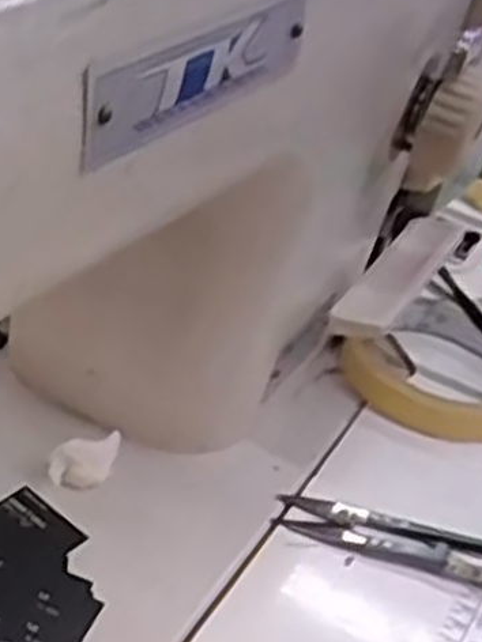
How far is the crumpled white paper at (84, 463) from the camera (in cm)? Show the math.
Endpoints: (47, 469), (117, 455)
Physical span ≈ 2.8 cm
Span in the image = √((117 - 47)² + (469 - 455)²) = 71 px
Focal length ≈ 1050 px
Depth = focal length · physical span / span in the image = 1050 · 2.8 / 71 = 41.4 cm
